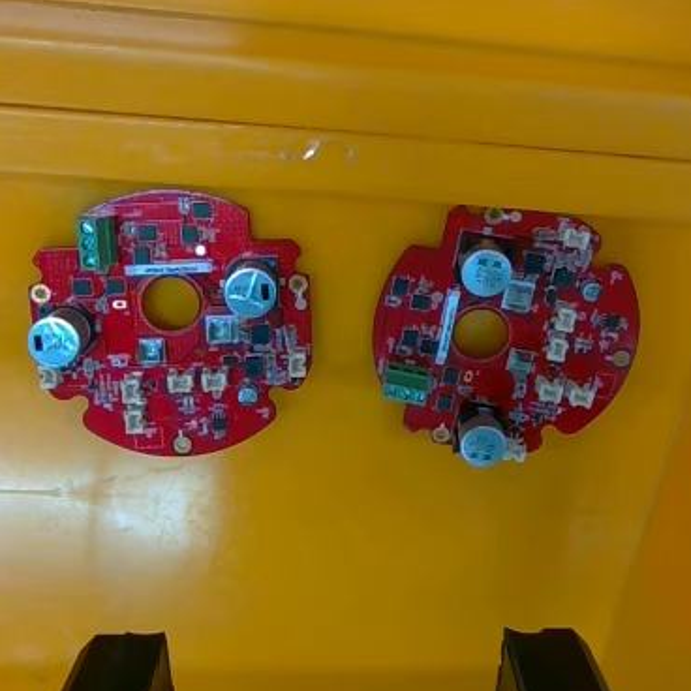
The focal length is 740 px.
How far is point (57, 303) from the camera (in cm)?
24.1
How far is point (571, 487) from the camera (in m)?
0.295
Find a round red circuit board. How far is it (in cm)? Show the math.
Location: (569, 335)
Edges: (374, 331), (634, 344)
Size in the image = √((634 − 374)² + (344 − 331)²) = 260 px
True size ≈ 9.0 cm
Distance from the camera = focal length × true size ÷ size in the image = 740 × 9.0 ÷ 260 = 25.6 cm
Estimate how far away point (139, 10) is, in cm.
21.7
